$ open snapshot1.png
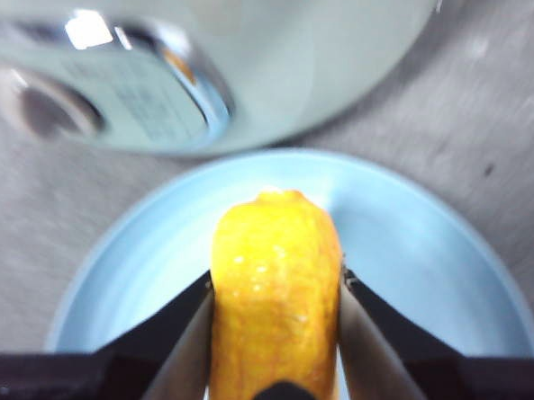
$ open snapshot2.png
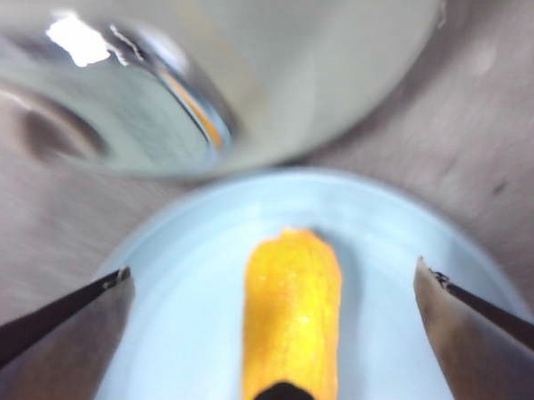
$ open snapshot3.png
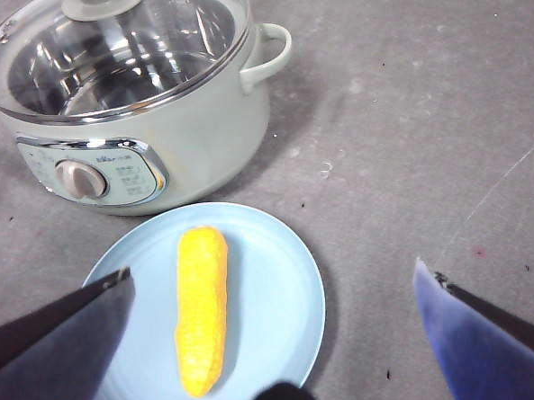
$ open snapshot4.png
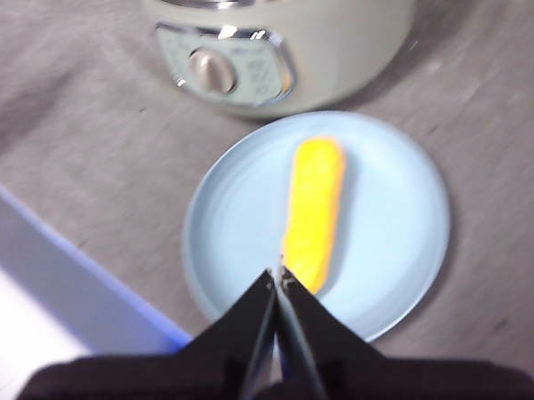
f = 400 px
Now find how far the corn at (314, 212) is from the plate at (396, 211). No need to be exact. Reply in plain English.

That's roughly 70 mm.

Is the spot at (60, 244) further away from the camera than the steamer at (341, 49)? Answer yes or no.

Yes.

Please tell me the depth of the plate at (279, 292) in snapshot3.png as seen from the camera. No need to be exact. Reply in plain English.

Close to 337 mm.

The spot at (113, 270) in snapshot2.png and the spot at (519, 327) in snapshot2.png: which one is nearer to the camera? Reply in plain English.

The spot at (519, 327) in snapshot2.png is in front.

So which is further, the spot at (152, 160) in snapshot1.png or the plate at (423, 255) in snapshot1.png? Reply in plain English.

The spot at (152, 160) in snapshot1.png.

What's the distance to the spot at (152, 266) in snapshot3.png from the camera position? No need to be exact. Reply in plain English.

Somewhere near 365 mm.

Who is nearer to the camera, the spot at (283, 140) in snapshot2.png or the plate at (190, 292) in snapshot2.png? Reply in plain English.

Pretty sure it's the spot at (283, 140) in snapshot2.png.

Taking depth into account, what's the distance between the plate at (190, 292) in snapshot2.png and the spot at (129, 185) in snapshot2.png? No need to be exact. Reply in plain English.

Roughly 76 mm.

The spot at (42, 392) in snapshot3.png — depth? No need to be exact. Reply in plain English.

It's roughly 87 mm from the lens.

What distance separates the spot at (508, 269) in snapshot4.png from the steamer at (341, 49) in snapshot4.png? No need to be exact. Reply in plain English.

Around 203 mm.

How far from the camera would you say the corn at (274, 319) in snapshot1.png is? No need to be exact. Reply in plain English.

Somewhere near 98 mm.

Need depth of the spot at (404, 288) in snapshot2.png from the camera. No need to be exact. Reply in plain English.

Roughly 123 mm from the viewpoint.

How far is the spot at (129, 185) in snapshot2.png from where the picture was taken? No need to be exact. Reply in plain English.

I'd say 236 mm.

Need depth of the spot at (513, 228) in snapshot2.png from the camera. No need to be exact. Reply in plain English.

The camera is 188 mm from the spot at (513, 228) in snapshot2.png.

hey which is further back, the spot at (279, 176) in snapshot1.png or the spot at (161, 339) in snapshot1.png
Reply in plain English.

It would be the spot at (279, 176) in snapshot1.png.

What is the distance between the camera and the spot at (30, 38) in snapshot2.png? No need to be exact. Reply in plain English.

Looks like 115 mm.

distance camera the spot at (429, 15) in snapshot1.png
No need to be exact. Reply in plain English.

193 mm.

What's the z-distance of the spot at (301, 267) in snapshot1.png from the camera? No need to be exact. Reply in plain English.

Roughly 103 mm from the viewpoint.

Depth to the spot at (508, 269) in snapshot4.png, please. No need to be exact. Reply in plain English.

That's 283 mm.

